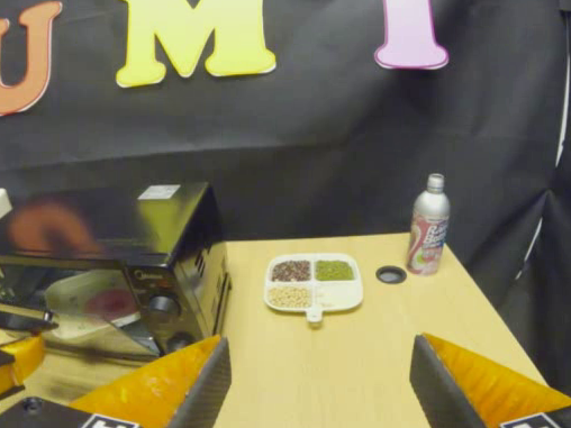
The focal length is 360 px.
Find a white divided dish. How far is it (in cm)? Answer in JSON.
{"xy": [334, 296], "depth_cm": 54.7}
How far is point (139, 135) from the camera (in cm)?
69.2
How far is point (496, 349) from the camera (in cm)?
42.5
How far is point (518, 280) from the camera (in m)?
0.89
